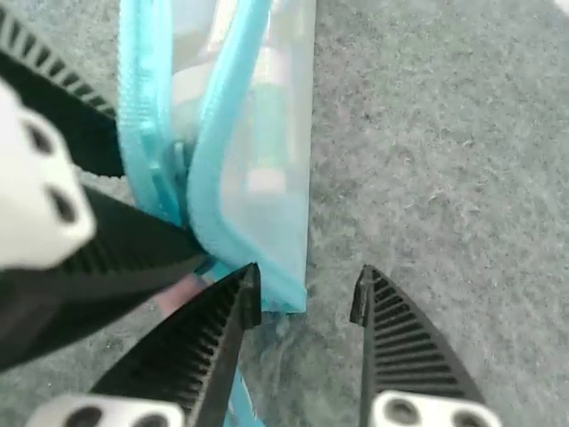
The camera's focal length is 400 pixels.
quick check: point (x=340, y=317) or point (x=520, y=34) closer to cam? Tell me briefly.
Point (x=340, y=317) is the nearer one.
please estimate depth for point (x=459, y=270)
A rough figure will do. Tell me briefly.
22cm, roughly.
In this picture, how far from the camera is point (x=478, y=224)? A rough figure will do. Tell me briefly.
Roughly 24cm.
